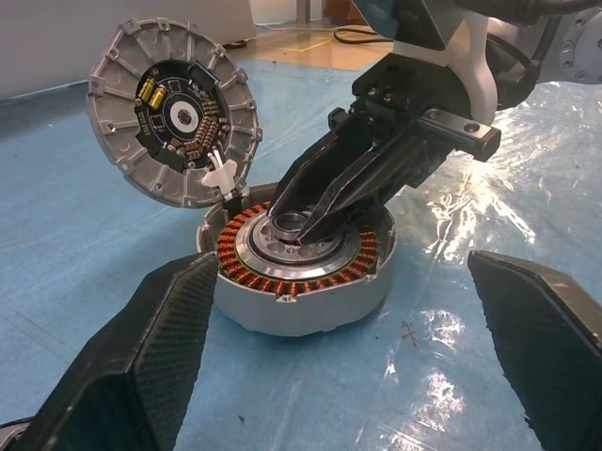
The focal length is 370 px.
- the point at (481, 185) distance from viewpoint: 274 mm
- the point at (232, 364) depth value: 154 mm
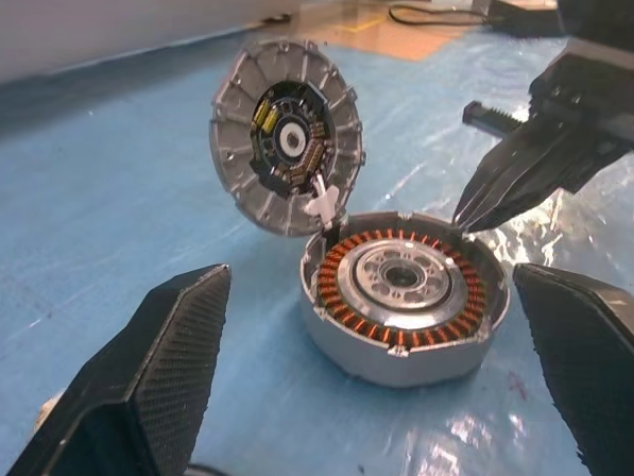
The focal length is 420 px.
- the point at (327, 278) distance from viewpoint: 192 mm
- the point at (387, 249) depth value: 204 mm
